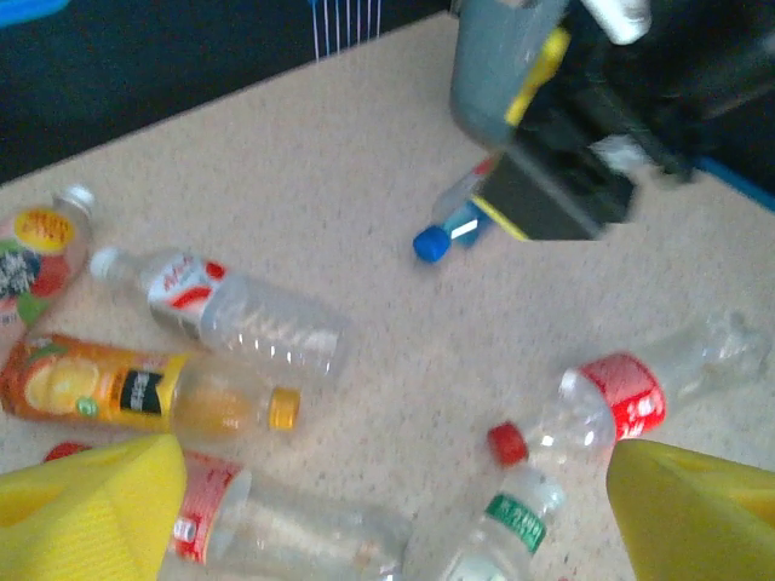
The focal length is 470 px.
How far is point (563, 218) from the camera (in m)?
0.197
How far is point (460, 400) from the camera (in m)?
0.394
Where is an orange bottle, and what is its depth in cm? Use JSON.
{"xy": [135, 392], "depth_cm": 32.0}
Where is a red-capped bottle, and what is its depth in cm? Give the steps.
Pixel: (630, 392)
Endpoints: (614, 352), (645, 431)
Apparent size = √((645 − 614)² + (431 − 352)²) = 85 px
True size ≈ 6.2 cm
Distance from the camera = focal length × true size / apparent size = 470 × 6.2 / 85 = 34.3 cm
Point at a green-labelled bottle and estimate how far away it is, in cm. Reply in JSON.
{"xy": [509, 527], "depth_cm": 29.9}
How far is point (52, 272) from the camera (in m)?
0.389
